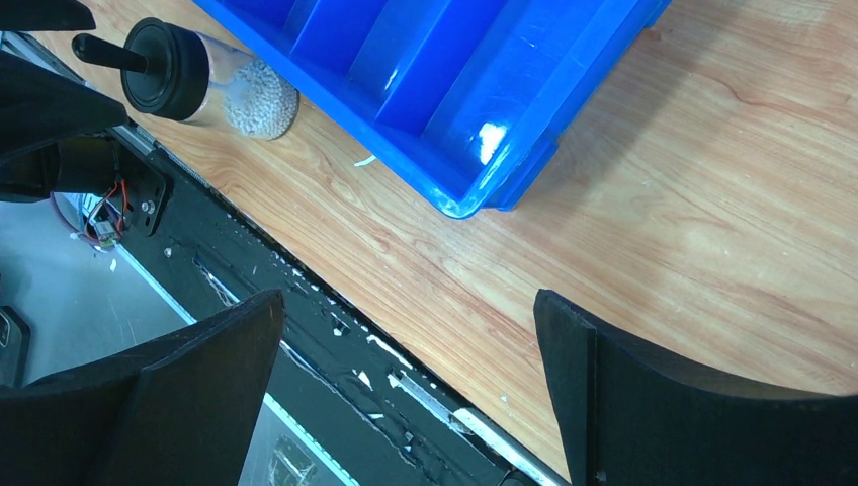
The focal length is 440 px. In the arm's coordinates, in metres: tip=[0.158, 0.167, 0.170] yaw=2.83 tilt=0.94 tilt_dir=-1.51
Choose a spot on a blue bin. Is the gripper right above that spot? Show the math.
Blue bin: pixel (454, 81)
Where the gripper would land: (519, 266)
Error right in the picture ≈ -0.044 m
Error up in the picture ≈ 0.128 m
Picture right, in the arm's axes = (cos(yaw), sin(yaw)) = (cos(2.83), sin(2.83)) = (-0.952, 0.307)
Picture up, in the arm's axes = (-sin(yaw), cos(yaw)) = (-0.307, -0.952)
Move = error right · picture right + error up · picture up = -0.044 · (-0.952, 0.307) + 0.128 · (-0.307, -0.952) = (0.003, -0.135) m
Goal = tip + move = (0.158, 0.167) + (0.003, -0.135) = (0.161, 0.032) m
Distance to move = √(0.003² + (-0.135)²) = 0.135 m
Lined up (within 0.02 m)? 0.135 ≥ 0.02, so no
